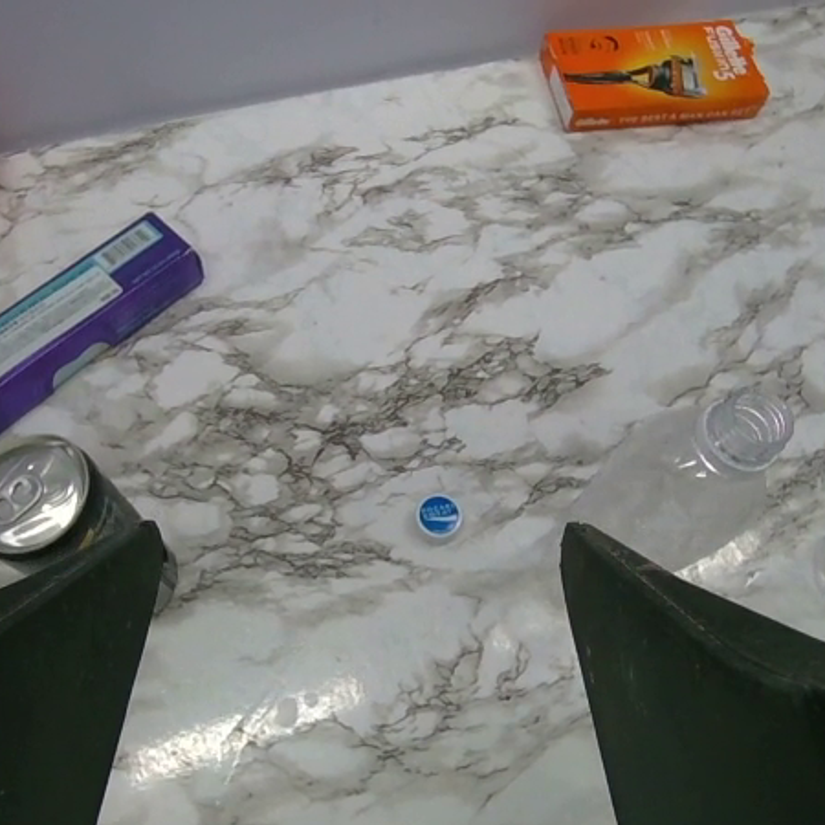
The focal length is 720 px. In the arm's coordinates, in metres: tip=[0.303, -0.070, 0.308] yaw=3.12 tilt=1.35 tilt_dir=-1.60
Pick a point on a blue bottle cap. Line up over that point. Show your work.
Blue bottle cap: at (439, 514)
Where the gripper would land: (358, 714)
Error right in the picture ≈ 0.049 m
Error up in the picture ≈ 0.116 m
Picture right, in the arm's axes = (cos(yaw), sin(yaw)) = (cos(3.12), sin(3.12)) = (-1.000, 0.022)
Picture up, in the arm's axes = (-sin(yaw), cos(yaw)) = (-0.022, -1.000)
Move = error right × picture right + error up × picture up = 0.049 × (-1.000, 0.022) + 0.116 × (-0.022, -1.000) = (-0.052, -0.115) m
Goal = tip + move = (0.303, -0.070) + (-0.052, -0.115) = (0.251, -0.185) m
Length of the move = √((-0.052)² + (-0.115)²) = 0.126 m
Lined up before the move (within 0.02 m)? 0.126 ≥ 0.02, so no
